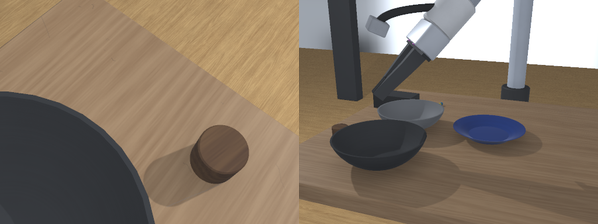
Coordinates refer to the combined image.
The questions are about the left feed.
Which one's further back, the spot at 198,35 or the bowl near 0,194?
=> spot at 198,35
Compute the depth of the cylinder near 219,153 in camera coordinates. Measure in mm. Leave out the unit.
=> 204
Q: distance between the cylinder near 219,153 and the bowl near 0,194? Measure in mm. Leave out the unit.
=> 132
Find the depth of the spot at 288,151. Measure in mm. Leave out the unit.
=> 237
